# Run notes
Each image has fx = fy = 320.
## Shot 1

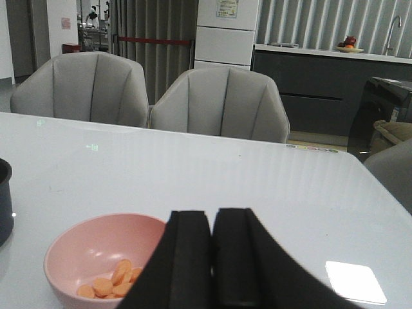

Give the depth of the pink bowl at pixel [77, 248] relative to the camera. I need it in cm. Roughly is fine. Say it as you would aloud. Thirty-five centimetres.
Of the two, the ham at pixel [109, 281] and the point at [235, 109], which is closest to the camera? The ham at pixel [109, 281].
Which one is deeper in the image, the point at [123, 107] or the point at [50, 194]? The point at [123, 107].
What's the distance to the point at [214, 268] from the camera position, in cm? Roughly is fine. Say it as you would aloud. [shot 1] Nine centimetres.
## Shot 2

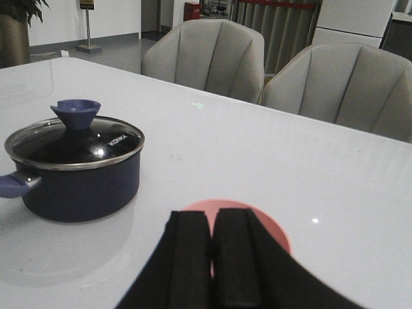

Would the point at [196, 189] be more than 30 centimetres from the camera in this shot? Yes.
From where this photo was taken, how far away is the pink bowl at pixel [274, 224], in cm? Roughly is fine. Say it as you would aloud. Thirty-eight centimetres.
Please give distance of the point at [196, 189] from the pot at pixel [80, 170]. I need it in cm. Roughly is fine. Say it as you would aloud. Twenty centimetres.
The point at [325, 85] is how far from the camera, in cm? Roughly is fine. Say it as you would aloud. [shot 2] One hundred nine centimetres.
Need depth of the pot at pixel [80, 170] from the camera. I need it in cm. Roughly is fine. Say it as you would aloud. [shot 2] Thirty-seven centimetres.
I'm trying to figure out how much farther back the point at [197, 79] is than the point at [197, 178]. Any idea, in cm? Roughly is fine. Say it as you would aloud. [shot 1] Fifty-four centimetres.
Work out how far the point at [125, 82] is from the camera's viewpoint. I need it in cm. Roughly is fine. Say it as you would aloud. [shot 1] One hundred seventeen centimetres.
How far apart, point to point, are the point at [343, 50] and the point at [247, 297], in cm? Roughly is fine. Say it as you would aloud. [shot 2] One hundred sixteen centimetres.
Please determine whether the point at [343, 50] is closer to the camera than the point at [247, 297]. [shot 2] No.
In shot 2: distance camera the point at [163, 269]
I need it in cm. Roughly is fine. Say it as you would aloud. Eight centimetres.
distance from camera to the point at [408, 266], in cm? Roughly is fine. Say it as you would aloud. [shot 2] Forty-two centimetres.
